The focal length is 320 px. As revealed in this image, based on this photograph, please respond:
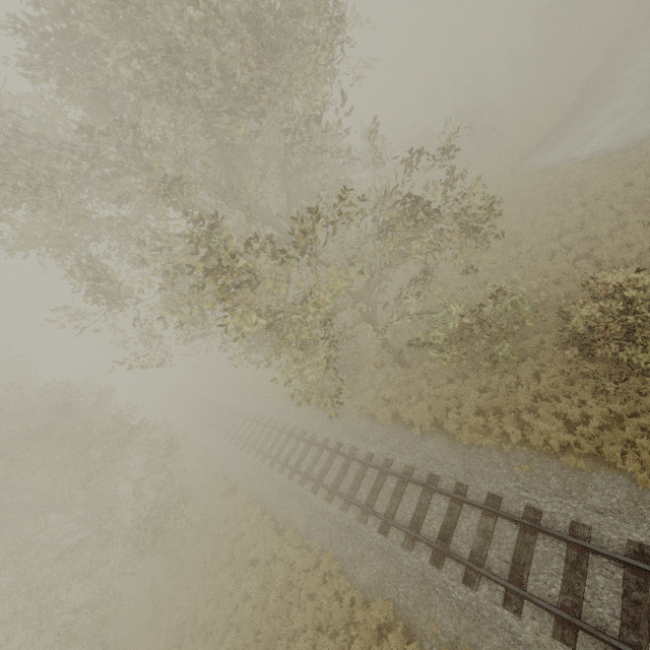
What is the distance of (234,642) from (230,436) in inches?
478

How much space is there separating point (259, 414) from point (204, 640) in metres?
11.5

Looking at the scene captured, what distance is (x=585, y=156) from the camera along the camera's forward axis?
65.6 ft

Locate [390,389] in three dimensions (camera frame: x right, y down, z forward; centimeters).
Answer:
(324, 319, 1606)

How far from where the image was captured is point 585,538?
7.67 m

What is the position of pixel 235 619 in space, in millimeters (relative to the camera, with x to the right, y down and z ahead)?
(-3593, 11754, 12992)

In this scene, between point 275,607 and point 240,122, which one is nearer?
point 240,122

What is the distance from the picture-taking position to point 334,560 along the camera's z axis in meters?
11.8

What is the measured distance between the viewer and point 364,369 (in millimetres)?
19094

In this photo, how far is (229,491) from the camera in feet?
64.5

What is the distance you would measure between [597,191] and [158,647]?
3015 cm

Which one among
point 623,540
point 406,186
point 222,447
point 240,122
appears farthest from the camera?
point 406,186

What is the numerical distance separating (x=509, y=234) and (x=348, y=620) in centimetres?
1955

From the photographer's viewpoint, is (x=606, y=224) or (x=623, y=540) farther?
(x=606, y=224)

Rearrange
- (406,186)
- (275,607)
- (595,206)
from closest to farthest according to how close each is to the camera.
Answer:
(275,607)
(595,206)
(406,186)

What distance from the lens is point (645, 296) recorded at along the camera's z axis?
888 cm

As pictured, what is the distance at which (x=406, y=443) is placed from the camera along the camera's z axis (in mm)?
13141

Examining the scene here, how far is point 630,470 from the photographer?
324 inches

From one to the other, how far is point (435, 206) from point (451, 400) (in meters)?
21.7

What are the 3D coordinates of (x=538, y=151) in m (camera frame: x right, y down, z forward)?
(16.03, -12.99, 24.38)

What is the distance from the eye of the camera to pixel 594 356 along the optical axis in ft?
32.2

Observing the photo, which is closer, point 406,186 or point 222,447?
point 222,447
